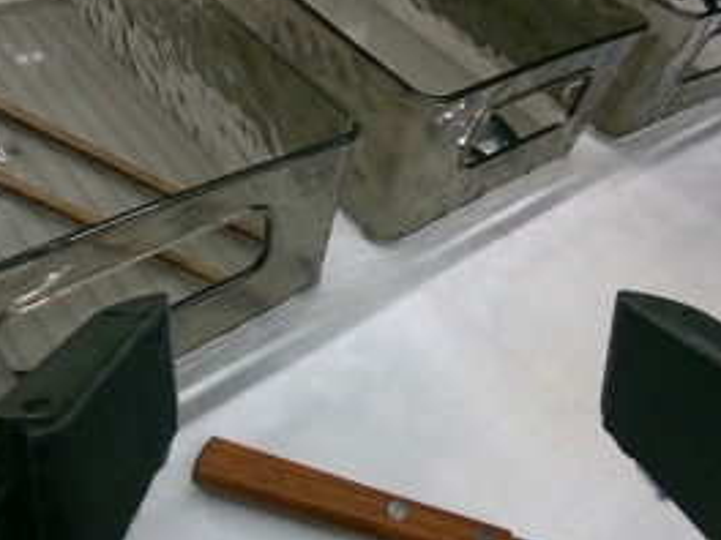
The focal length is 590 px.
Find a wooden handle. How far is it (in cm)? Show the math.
Location: (236, 470)
Endpoints: (349, 528), (363, 487)
Span in the image = √((363 − 349)² + (528 − 487)²) = 43 px
Real span ≈ 1.2 cm
Depth = focal length × real span ÷ span in the image = 590 × 1.2 ÷ 43 = 16.5 cm
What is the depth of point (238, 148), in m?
0.250
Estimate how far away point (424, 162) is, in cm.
22.6
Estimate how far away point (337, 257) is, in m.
0.252
